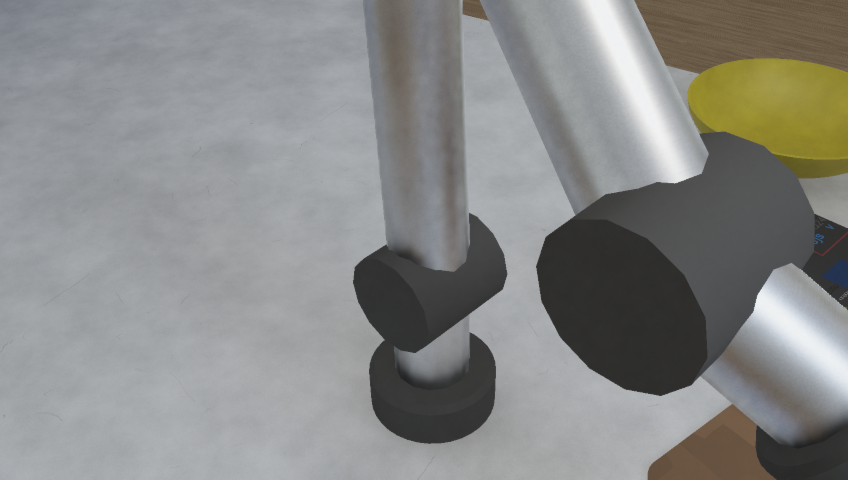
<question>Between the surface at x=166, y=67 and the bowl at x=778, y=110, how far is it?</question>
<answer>~26.0 inches</answer>
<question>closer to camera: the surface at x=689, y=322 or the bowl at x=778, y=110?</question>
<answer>the surface at x=689, y=322</answer>
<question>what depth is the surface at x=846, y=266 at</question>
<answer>~26.9 inches</answer>
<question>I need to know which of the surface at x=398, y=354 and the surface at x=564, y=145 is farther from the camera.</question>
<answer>the surface at x=398, y=354</answer>
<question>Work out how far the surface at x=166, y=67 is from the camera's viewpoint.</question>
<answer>~39.9 inches</answer>
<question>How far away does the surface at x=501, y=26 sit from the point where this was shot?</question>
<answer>~12.2 inches</answer>
